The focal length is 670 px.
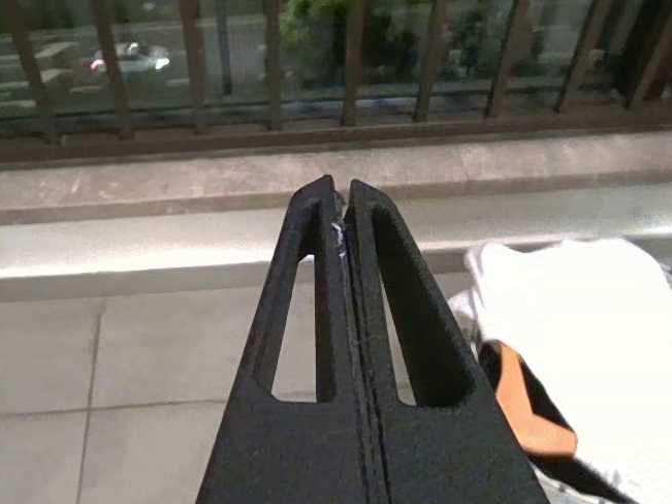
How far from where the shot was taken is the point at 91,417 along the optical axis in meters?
1.14

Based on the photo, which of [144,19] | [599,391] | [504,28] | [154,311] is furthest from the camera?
[154,311]

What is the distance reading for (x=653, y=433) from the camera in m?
0.82

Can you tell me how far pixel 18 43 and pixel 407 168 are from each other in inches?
25.64

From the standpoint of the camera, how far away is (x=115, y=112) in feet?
3.51

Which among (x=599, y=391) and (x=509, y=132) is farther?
(x=509, y=132)

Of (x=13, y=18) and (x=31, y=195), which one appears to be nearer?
(x=13, y=18)

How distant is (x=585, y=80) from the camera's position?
1.23m

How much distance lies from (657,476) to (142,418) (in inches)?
30.60

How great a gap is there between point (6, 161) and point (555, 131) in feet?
3.12

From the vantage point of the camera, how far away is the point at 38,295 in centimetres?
126.7

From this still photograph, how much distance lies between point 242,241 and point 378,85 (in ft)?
1.22

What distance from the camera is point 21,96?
1055 millimetres

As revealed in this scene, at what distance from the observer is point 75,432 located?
112.4cm

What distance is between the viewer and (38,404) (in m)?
1.15

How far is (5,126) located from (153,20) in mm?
330

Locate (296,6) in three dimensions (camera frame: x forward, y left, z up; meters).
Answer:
(1.006, 0.061, 0.371)

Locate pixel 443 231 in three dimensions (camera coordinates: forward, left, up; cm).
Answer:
(129.5, -19.8, 4.0)

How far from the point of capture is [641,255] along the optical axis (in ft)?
3.24

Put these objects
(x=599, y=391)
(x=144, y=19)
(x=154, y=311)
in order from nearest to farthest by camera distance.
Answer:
1. (x=599, y=391)
2. (x=144, y=19)
3. (x=154, y=311)

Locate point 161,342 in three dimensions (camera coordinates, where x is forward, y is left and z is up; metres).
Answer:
(1.241, 0.326, -0.166)

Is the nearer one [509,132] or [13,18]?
[13,18]

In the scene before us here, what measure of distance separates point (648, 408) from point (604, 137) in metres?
0.57
